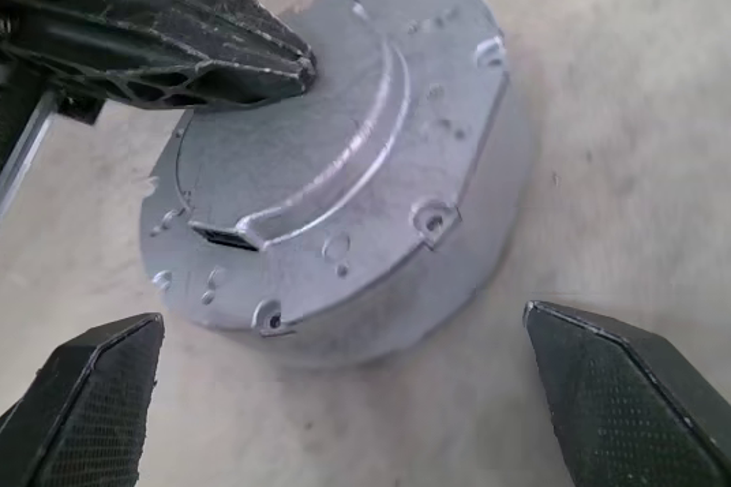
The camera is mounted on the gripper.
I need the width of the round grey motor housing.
To fit around the round grey motor housing, the fingers should spread 3.1 in.

